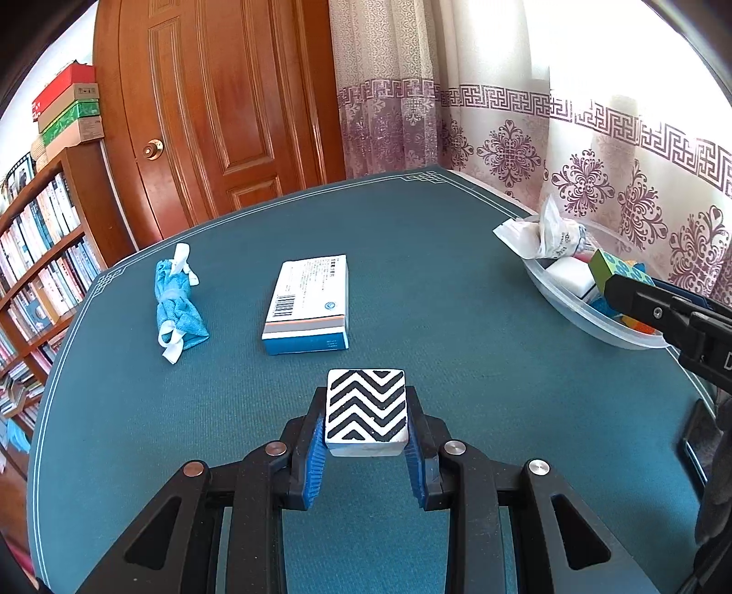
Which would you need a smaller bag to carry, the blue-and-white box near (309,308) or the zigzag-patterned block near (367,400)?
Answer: the zigzag-patterned block
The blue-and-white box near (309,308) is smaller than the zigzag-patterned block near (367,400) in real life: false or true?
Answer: false
